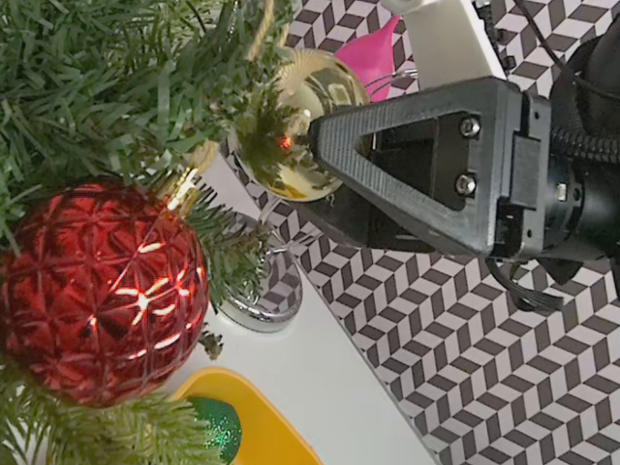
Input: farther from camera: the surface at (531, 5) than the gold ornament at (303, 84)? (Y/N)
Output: Y
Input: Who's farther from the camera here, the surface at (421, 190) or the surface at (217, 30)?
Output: the surface at (421, 190)
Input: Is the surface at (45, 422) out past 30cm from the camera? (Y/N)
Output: N
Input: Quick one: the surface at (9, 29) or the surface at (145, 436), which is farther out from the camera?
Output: the surface at (145, 436)
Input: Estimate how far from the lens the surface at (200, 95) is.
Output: 16.0cm
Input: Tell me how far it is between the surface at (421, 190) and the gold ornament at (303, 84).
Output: 6.5cm
